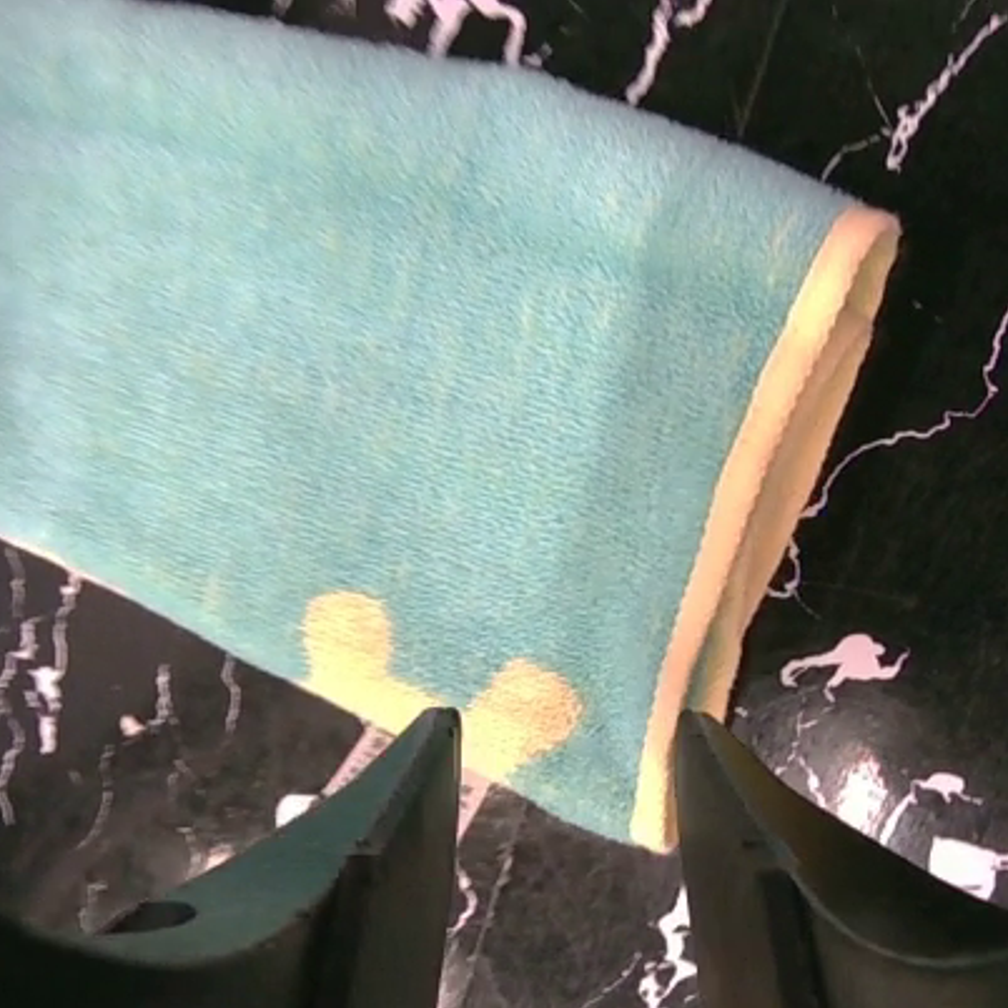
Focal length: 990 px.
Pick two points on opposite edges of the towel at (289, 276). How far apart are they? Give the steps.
Actual span ≈ 13.5 cm
Edge pixels: (158, 611), (380, 47)
Apparent span = √((380 − 158)² + (611 − 47)²) = 606 px
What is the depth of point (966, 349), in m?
0.17
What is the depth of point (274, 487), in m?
0.22
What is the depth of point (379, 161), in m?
0.19
